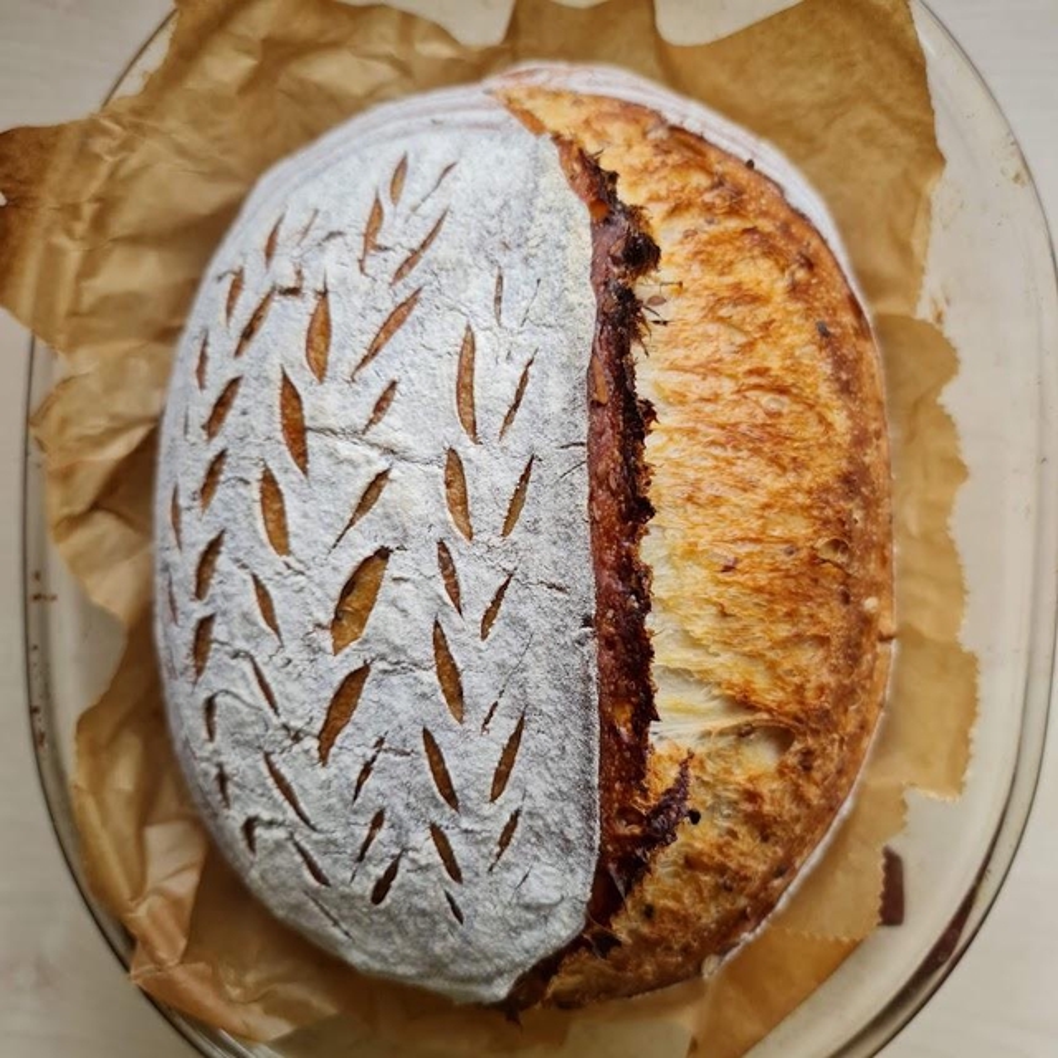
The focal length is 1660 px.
The range from the camera to the bread loaf at x=526, y=538 is 0.424 m.
The camera sees the surface at x=116, y=734 at a depth of 0.493 m.
The surface at x=911, y=642 appears at a camera distance of 0.495 m.
From the viewpoint of this photo, the surface at x=480, y=265 is 0.438 m away.
As the crow flies, the bread loaf at x=526, y=538 to the surface at x=911, y=642 is 0.139 m.
